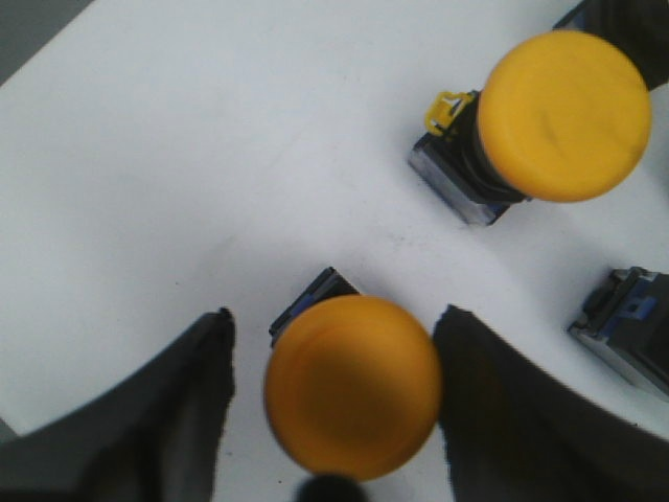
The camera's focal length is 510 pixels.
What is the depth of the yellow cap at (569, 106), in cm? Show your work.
Physical size ≈ 3.8 cm
Endpoints: (526, 194), (603, 39)
Size in the image = √((603 − 526)² + (194 − 39)²) = 173 px
Depth = focal length × physical size / size in the image = 510 × 3.8 / 173 = 11.2 cm
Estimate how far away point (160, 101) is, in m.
0.182
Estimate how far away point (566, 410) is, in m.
0.079
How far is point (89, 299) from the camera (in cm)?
17.8
